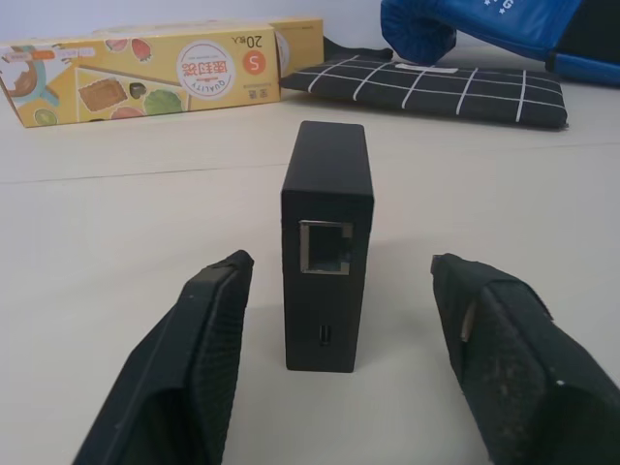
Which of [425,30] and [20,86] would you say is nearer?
[20,86]

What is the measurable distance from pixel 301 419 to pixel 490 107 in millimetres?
255

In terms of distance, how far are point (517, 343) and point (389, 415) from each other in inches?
1.64

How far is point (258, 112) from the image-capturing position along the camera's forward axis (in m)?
0.308

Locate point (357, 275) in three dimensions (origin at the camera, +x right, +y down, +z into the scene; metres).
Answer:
(0.012, 0.010, 0.093)

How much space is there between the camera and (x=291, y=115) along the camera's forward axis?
0.980ft

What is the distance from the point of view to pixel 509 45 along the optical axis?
338mm

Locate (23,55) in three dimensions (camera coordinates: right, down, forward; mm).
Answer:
(-204, -127, 269)

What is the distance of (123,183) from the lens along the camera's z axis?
0.208 m

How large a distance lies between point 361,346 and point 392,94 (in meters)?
0.236

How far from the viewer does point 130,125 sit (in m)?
0.291

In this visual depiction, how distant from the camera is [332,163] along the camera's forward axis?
0.319 ft

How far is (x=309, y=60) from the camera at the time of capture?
0.371 m

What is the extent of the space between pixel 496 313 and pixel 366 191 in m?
0.035

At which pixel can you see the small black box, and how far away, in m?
[325, 246], 0.088 m

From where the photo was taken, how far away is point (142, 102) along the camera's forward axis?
30.3 cm

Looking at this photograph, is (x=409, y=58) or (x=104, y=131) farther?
(x=409, y=58)

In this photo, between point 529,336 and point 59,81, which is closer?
point 529,336
